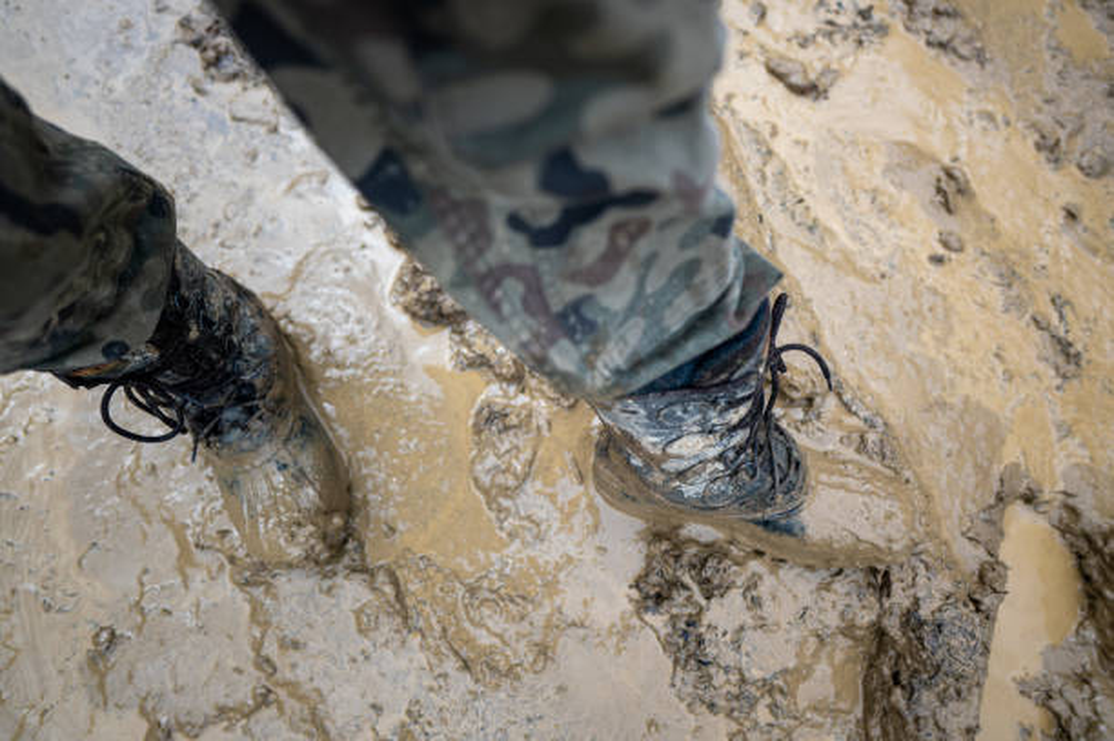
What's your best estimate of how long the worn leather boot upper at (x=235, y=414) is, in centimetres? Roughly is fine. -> 27
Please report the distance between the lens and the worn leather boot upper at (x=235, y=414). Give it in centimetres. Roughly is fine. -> 63
